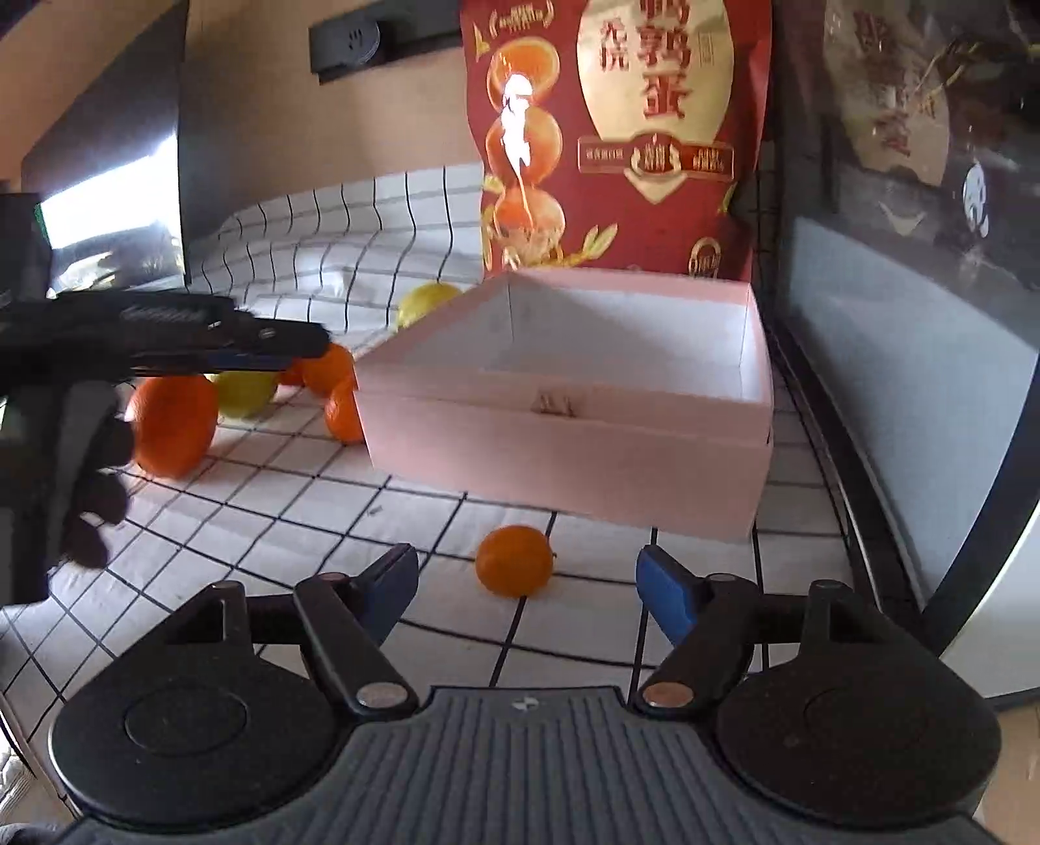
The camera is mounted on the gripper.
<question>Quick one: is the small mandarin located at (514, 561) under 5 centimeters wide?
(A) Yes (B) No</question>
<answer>(A)</answer>
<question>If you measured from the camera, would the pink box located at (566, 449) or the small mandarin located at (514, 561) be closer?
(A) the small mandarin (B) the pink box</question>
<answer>(A)</answer>
